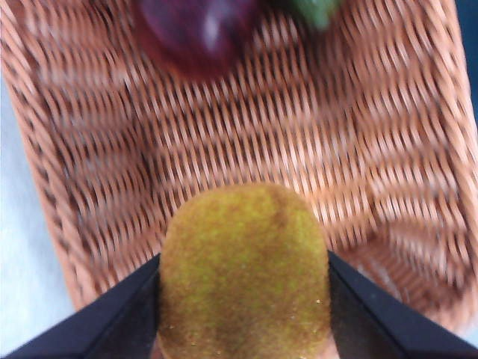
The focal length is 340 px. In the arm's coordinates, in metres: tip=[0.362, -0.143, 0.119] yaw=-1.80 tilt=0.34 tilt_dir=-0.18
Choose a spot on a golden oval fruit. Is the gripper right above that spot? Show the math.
Golden oval fruit: at (245, 271)
Where the gripper would land: (247, 261)
Offset right in the image ≈ 0.000 m
Offset up in the image ≈ 0.004 m
Image right, in the arm's axes = (cos(yaw), sin(yaw)) = (cos(-1.80), sin(-1.80)) = (-0.227, -0.974)
Image up, in the arm's axes = (-sin(yaw), cos(yaw)) = (0.974, -0.227)
Move = offset right × image right + offset up × image up = 0.000 × (-0.227, -0.974) + 0.004 × (0.974, -0.227) = (0.004, -0.001) m
New position = tip + move = (0.362, -0.143) + (0.004, -0.001) = (0.366, -0.144) m
Length of the move = √(0.004² + (-0.001)²) = 0.004 m
Lined up (within 0.02 m)? 0.004 < 0.02, so yes
